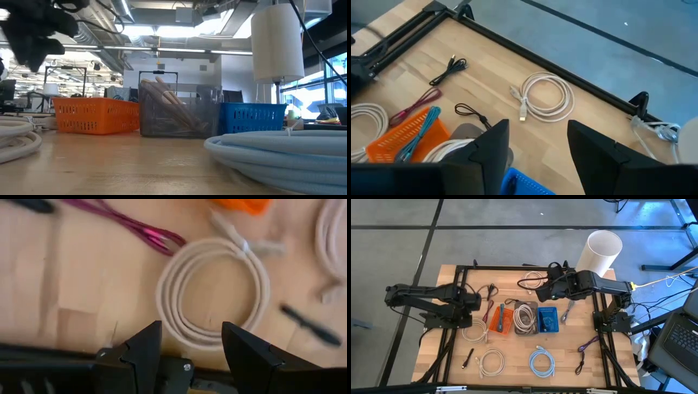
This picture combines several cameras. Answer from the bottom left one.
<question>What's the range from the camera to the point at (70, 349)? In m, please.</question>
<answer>0.234 m.</answer>
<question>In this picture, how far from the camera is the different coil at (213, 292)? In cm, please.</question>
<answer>23.2 cm.</answer>
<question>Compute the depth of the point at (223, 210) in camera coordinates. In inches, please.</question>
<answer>8.1 in.</answer>
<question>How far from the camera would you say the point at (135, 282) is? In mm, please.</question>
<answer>218 mm.</answer>
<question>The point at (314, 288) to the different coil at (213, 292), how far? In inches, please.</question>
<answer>5.8 in.</answer>
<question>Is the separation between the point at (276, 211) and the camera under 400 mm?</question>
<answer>Yes.</answer>
